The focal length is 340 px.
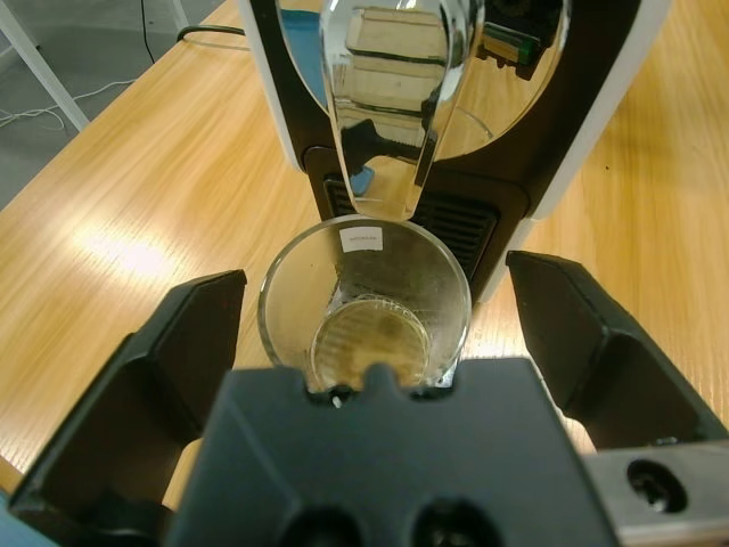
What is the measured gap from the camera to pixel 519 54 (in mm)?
75

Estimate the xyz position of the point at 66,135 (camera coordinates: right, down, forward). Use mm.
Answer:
(-1421, -747, 1535)

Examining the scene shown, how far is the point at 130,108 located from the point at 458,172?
40.0 centimetres

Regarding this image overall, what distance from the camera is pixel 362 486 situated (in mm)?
42

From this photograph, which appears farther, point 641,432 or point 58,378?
point 58,378

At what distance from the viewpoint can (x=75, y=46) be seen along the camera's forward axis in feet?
5.806

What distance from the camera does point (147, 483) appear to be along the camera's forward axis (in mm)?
73

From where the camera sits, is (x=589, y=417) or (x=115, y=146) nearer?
(x=589, y=417)

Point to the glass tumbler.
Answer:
(365, 308)

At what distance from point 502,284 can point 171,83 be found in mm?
407

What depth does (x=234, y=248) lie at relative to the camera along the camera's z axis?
0.855 feet

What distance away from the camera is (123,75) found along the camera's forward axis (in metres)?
1.595

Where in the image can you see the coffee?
[367, 344]

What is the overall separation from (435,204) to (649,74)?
403mm

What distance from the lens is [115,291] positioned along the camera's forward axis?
0.808ft

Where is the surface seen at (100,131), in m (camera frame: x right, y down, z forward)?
(-0.273, -0.165, 0.335)

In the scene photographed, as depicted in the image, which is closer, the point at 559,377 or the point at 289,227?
the point at 559,377

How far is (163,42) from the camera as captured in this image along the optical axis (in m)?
1.690

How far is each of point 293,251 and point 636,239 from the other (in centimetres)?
26.2
